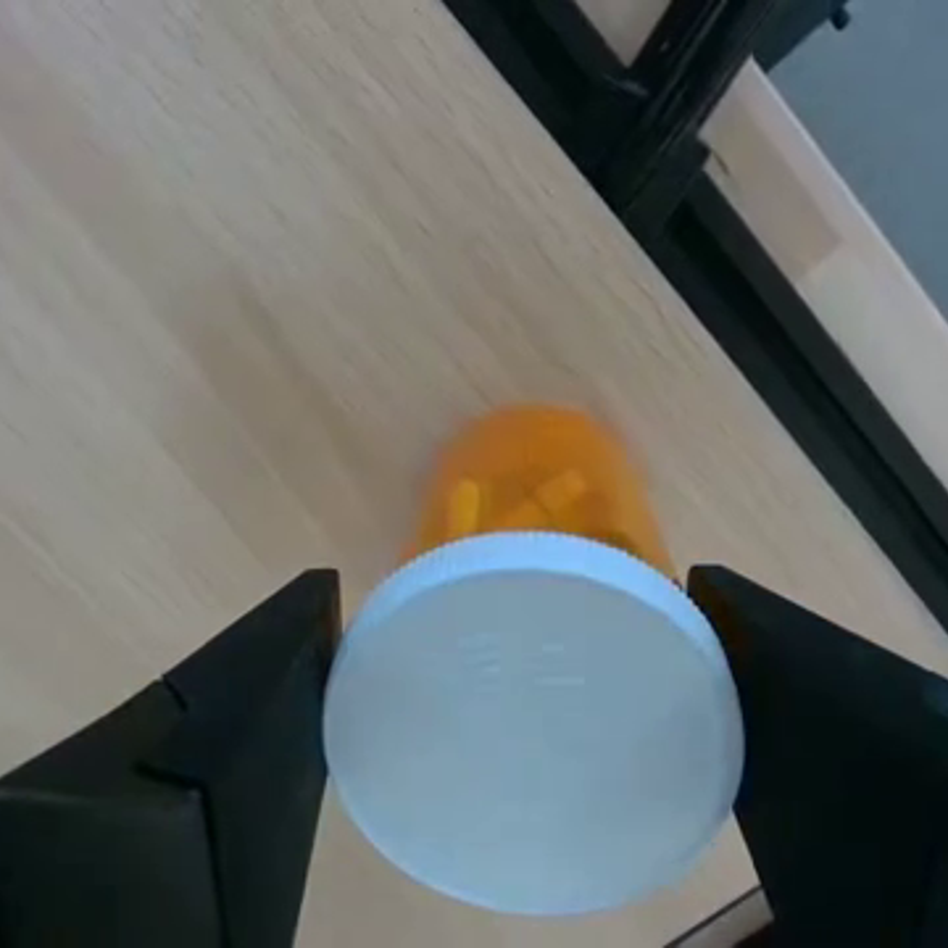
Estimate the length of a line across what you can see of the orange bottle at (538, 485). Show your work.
Physical size ≈ 3.8 cm
Endpoints: (434, 476), (647, 495)
Apparent size = √((647 - 434)² + (495 - 476)²) = 214 px
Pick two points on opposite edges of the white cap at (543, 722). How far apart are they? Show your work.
Physical size ≈ 4.2 cm
Endpoints: (325, 722), (738, 722)
Apparent size = 738 - 325 = 413 px
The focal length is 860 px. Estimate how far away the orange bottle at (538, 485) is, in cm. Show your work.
Distance = focal length · physical size / apparent size = 860 · 3.8 / 214 = 15.3 cm
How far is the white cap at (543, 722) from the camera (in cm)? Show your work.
Distance = focal length · physical size / apparent size = 860 · 4.2 / 413 = 8.7 cm
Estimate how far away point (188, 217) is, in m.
0.141
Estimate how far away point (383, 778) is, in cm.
9.1
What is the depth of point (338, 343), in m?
0.147
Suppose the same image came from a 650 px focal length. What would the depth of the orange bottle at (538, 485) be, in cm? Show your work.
Distance = focal length · physical size / apparent size = 650 · 3.8 / 214 = 11.5 cm
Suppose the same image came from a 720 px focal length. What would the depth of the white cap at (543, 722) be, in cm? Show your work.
Distance = focal length · physical size / apparent size = 720 · 4.2 / 413 = 7.3 cm
